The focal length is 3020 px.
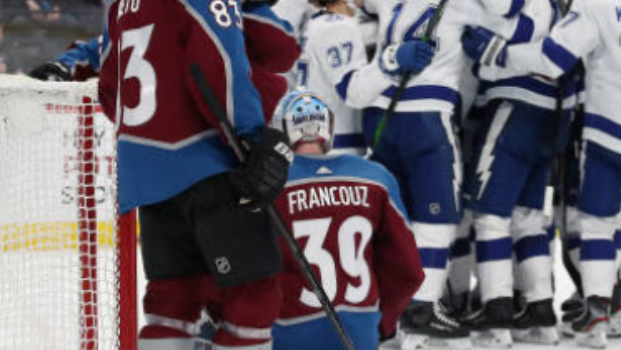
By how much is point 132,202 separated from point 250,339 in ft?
1.20

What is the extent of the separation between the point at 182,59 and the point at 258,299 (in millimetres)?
503

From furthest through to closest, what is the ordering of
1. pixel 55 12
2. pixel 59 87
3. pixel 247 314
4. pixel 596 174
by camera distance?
pixel 55 12 > pixel 596 174 > pixel 59 87 > pixel 247 314

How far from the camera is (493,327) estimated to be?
10580 mm

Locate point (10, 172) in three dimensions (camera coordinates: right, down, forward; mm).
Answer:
(-720, -6, 7257)

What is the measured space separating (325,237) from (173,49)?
5.09ft

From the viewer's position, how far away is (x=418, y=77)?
10.5m

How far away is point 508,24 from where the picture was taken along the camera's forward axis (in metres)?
10.5

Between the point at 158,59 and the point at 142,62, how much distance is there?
4cm

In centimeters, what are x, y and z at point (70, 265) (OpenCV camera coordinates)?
(-58, 22, 735)

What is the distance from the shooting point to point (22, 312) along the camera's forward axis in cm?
727

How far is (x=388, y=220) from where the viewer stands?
24.9ft

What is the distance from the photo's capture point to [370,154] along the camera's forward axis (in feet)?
35.5

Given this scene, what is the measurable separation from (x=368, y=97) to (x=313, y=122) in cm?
328

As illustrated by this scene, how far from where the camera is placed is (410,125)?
34.5 feet

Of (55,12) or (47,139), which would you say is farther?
(55,12)

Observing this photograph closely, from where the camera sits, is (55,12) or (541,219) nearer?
(541,219)

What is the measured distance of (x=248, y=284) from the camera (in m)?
6.03

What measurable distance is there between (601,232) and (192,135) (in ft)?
14.9

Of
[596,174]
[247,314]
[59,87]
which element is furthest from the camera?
[596,174]

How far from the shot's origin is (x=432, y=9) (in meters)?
10.5

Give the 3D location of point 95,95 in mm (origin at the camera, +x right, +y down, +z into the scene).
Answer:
(-514, -189, 7238)
